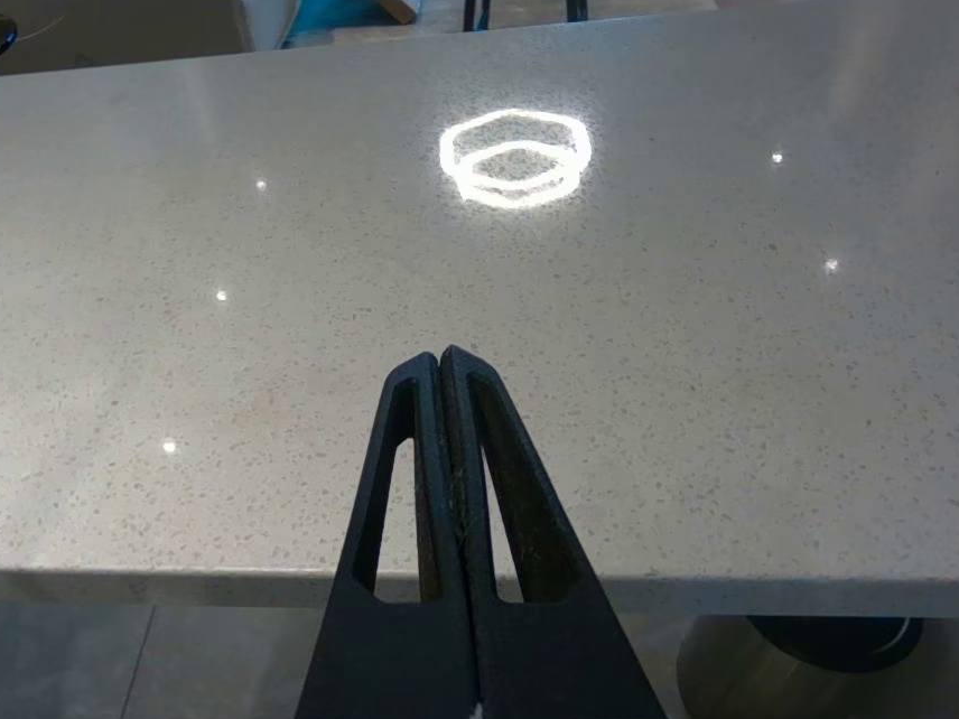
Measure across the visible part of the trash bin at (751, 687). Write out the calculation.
Actual size: about 26.0 cm
Edge pixels: (678, 687), (873, 689)
Apparent size = sqrt((873 - 678)^2 + (689 - 687)^2) = 195 px
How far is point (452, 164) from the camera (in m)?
0.55
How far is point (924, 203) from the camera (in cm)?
45.7
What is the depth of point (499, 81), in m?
0.63
